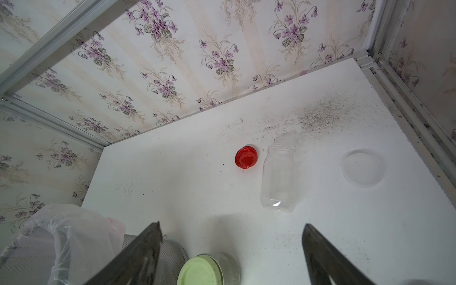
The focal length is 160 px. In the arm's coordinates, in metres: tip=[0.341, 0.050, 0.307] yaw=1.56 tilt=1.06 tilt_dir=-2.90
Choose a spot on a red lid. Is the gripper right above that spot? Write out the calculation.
Red lid: at (246, 158)
Going straight down, the gripper lands at: (289, 242)
Error right in the image: about -0.082 m
Error up in the image: about 0.191 m
Image right, in the arm's axes = (cos(yaw), sin(yaw)) = (cos(1.56), sin(1.56)) = (0.011, 1.000)
Image up, in the arm's axes = (-sin(yaw), cos(yaw)) = (-1.000, 0.011)
Move = error right * image right + error up * image up = -0.082 * (0.011, 1.000) + 0.191 * (-1.000, 0.011) = (-0.192, -0.080) m
New position = tip + move = (0.341, 0.050) + (-0.192, -0.080) = (0.149, -0.030) m
Length of the move = sqrt((-0.192)^2 + (-0.080)^2) = 0.208 m
Lined up (within 0.02 m)? 0.208 >= 0.02, so no
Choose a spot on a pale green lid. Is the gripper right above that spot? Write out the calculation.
Pale green lid: at (200, 271)
Going straight down, the gripper lands at: (289, 242)
Error right in the image: about -0.145 m
Error up in the image: about -0.043 m
Image right, in the arm's axes = (cos(yaw), sin(yaw)) = (cos(1.56), sin(1.56)) = (0.011, 1.000)
Image up, in the arm's axes = (-sin(yaw), cos(yaw)) = (-1.000, 0.011)
Move = error right * image right + error up * image up = -0.145 * (0.011, 1.000) + (-0.043) * (-1.000, 0.011) = (0.041, -0.145) m
New position = tip + move = (0.341, 0.050) + (0.041, -0.145) = (0.382, -0.095) m
Length of the move = sqrt(0.041^2 + (-0.145)^2) = 0.151 m
Lined up (within 0.02 m)? 0.151 >= 0.02, so no
